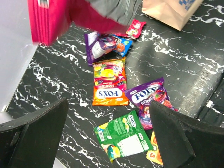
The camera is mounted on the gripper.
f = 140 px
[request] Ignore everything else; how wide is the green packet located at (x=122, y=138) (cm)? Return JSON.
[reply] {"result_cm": 15.9}
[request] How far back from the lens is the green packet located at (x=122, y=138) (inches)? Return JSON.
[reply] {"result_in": 18.3}
